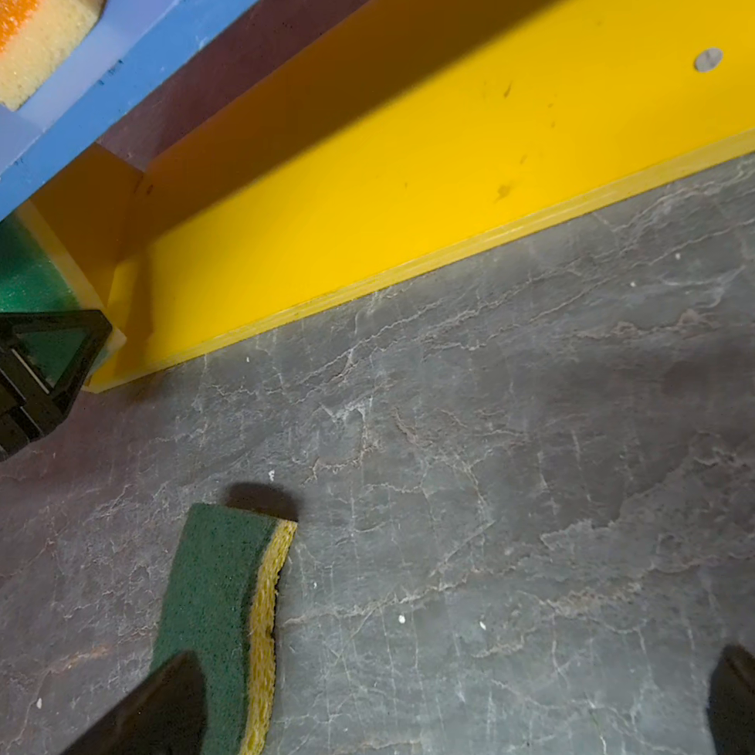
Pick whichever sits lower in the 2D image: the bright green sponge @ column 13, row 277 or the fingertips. The fingertips are lower in the 2D image.
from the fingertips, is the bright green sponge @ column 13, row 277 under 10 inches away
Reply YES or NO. NO.
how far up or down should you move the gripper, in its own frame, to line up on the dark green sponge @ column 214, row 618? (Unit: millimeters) The gripper should go 112 millimeters down.
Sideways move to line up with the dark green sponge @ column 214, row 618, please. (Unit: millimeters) It comes to 113 millimeters to the left.
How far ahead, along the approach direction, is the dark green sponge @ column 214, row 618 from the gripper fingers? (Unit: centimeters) 11.2 centimeters from the fingertips.
